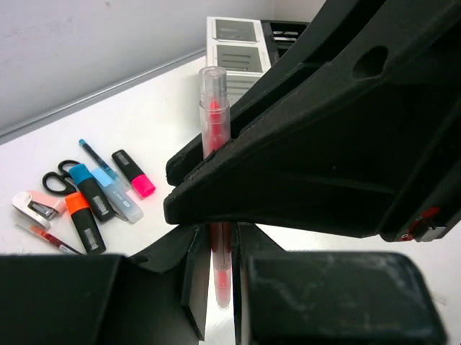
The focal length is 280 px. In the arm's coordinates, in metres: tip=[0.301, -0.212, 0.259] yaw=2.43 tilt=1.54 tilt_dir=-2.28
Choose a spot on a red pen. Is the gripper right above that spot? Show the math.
Red pen: at (215, 107)
Where the gripper would land: (221, 206)
Error right in the image: about -0.005 m
Error up in the image: about -0.005 m, after correcting for the viewing angle (in raw pixels, the point is above the landing spot)
Image right, in the arm's axes = (cos(yaw), sin(yaw)) = (cos(2.43), sin(2.43)) = (-0.757, 0.653)
Image up, in the arm's axes = (-sin(yaw), cos(yaw)) = (-0.653, -0.757)
Move = error right * image right + error up * image up = -0.005 * (-0.757, 0.653) + (-0.005) * (-0.653, -0.757) = (0.007, 0.001) m
New position = tip + move = (0.301, -0.212) + (0.007, 0.001) = (0.308, -0.211) m
Length of the move = sqrt(0.007^2 + 0.001^2) = 0.007 m
Lined up (within 0.02 m)? 0.007 < 0.02, so yes
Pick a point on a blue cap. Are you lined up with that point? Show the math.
Blue cap: at (79, 172)
Where the gripper would land: (221, 206)
Error right in the image: about -0.216 m
Error up in the image: about 0.190 m
Image right, in the arm's axes = (cos(yaw), sin(yaw)) = (cos(2.43), sin(2.43)) = (-0.757, 0.653)
Image up, in the arm's axes = (-sin(yaw), cos(yaw)) = (-0.653, -0.757)
Move = error right * image right + error up * image up = -0.216 * (-0.757, 0.653) + 0.190 * (-0.653, -0.757) = (0.039, -0.285) m
New position = tip + move = (0.301, -0.212) + (0.039, -0.285) = (0.340, -0.497) m
Length of the move = sqrt(0.039^2 + (-0.285)^2) = 0.288 m
Lined up (within 0.02 m)? 0.288 >= 0.02, so no
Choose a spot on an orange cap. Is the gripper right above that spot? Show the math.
Orange cap: at (75, 201)
Where the gripper would land: (221, 206)
Error right in the image: about -0.210 m
Error up in the image: about 0.144 m
Image right, in the arm's axes = (cos(yaw), sin(yaw)) = (cos(2.43), sin(2.43)) = (-0.757, 0.653)
Image up, in the arm's axes = (-sin(yaw), cos(yaw)) = (-0.653, -0.757)
Move = error right * image right + error up * image up = -0.210 * (-0.757, 0.653) + 0.144 * (-0.653, -0.757) = (0.065, -0.246) m
New position = tip + move = (0.301, -0.212) + (0.065, -0.246) = (0.366, -0.458) m
Length of the move = sqrt(0.065^2 + (-0.246)^2) = 0.254 m
Lined up (within 0.02 m)? 0.254 >= 0.02, so no
